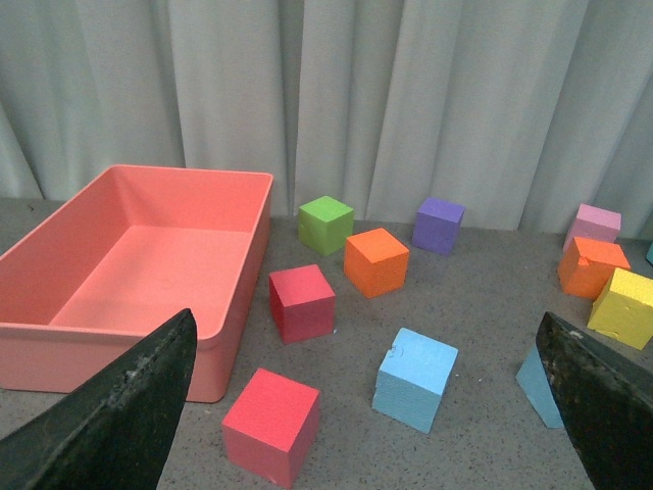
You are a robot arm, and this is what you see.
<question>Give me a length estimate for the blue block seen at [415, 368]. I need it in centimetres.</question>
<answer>8.3 cm</answer>
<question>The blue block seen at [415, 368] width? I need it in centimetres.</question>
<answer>5.7 cm</answer>
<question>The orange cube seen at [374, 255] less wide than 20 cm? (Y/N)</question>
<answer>Y</answer>
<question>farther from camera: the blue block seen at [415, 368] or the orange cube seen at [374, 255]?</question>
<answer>the orange cube</answer>
